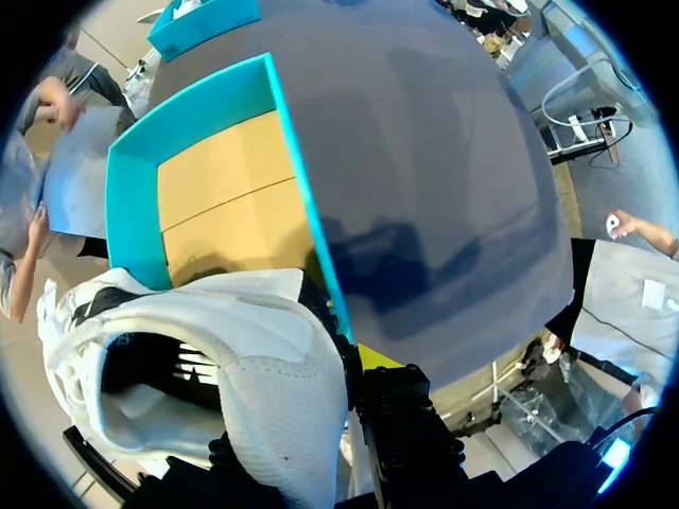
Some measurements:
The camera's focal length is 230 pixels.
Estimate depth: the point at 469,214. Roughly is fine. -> 348 mm
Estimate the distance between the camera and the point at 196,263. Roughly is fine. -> 327 mm
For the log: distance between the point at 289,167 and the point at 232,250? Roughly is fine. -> 160 mm
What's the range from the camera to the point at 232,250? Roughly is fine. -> 330 mm
